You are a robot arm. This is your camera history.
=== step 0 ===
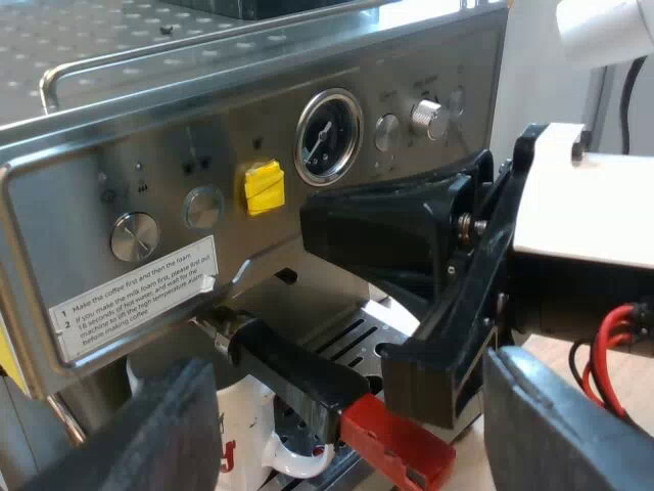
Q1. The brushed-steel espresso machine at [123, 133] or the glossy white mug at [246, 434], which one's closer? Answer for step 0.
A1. the brushed-steel espresso machine

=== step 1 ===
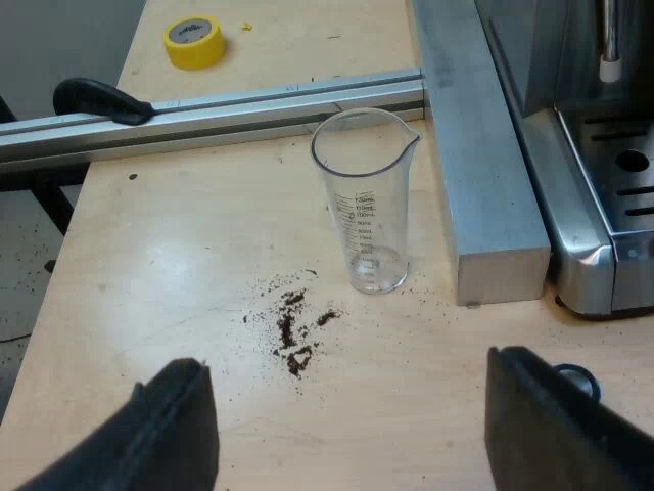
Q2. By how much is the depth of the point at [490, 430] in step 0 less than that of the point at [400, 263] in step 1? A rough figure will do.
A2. 28 centimeters

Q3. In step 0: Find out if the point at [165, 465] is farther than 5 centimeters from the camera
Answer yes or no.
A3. yes

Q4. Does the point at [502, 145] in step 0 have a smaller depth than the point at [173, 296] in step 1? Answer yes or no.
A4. no

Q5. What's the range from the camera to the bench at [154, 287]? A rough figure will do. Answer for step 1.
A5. approx. 44 centimeters

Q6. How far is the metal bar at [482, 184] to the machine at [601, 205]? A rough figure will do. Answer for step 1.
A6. approx. 7 centimeters

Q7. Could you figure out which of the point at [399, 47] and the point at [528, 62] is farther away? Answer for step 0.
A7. the point at [528, 62]

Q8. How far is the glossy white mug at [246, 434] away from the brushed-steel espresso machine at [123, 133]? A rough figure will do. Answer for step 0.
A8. approx. 21 centimeters

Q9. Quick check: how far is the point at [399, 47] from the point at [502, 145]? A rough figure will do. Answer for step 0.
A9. approx. 121 centimeters

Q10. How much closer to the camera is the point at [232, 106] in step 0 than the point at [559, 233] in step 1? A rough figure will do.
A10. 11 centimeters

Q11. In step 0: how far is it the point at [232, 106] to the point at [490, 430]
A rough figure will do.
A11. approx. 17 centimeters

